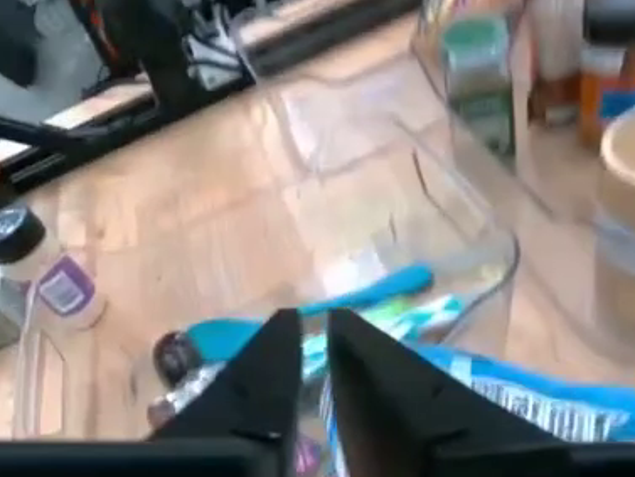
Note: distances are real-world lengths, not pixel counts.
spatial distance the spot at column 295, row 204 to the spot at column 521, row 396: 29.8 cm
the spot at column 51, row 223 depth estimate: 57.7 cm
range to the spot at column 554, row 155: 43.2 cm
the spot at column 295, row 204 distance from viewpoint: 47.8 cm
